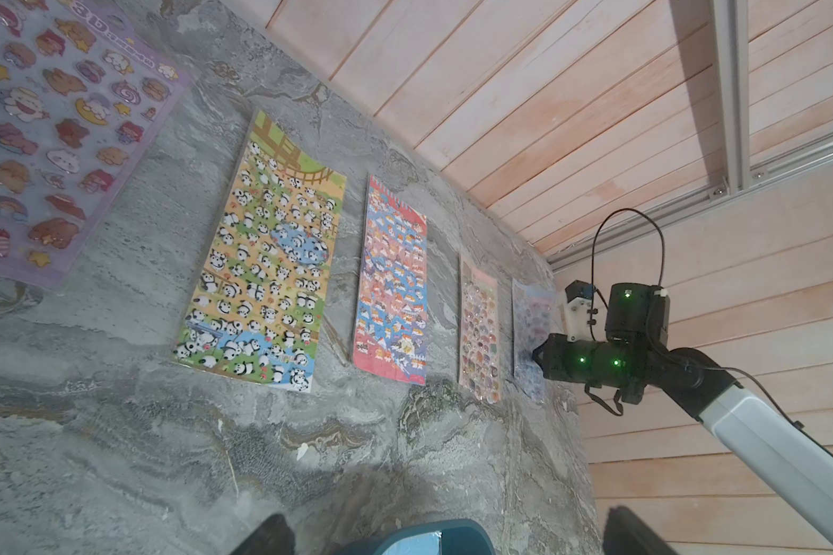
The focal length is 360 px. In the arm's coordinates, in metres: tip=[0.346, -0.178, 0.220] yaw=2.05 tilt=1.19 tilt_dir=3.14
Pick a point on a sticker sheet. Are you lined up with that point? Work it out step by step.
Sticker sheet: pixel (64, 94)
Going straight down, the gripper lands at: (188, 528)
Gap right in the picture ~ -0.137 m
Gap up in the picture ~ 0.219 m
Picture right, in the arm's axes = (cos(yaw), sin(yaw)) = (cos(2.05), sin(2.05)) = (-0.461, 0.887)
Picture up, in the arm's axes = (-sin(yaw), cos(yaw)) = (-0.887, -0.461)
Move = gap right * picture right + gap up * picture up = -0.137 * (-0.461, 0.887) + 0.219 * (-0.887, -0.461) = (-0.131, -0.222) m
New position = tip + move = (0.346, -0.178) + (-0.131, -0.222) = (0.215, -0.400) m
Distance to move = sqrt((-0.131)**2 + (-0.222)**2) = 0.258 m
Lined up (within 0.02 m)? 0.258 >= 0.02, so no
